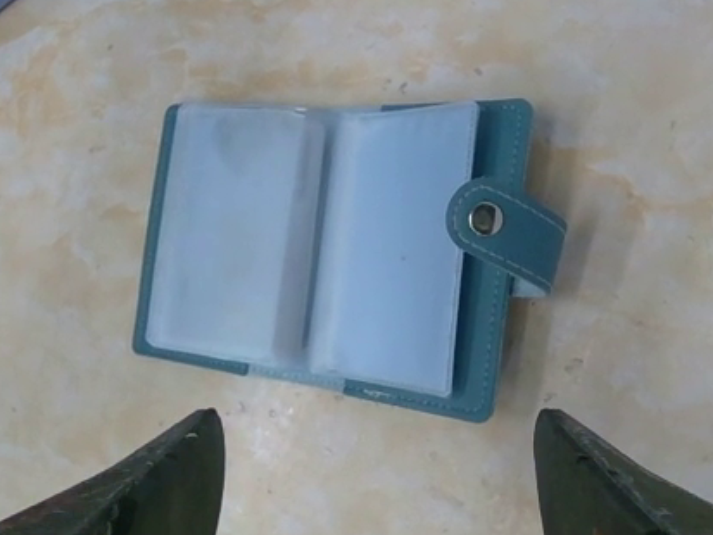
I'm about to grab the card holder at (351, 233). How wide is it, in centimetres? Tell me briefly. To fit around the card holder at (351, 233), the fingers should spread 10.0 cm.
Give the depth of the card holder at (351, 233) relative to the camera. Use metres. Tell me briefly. From where the picture was taken, the card holder at (351, 233) is about 0.262 m away.
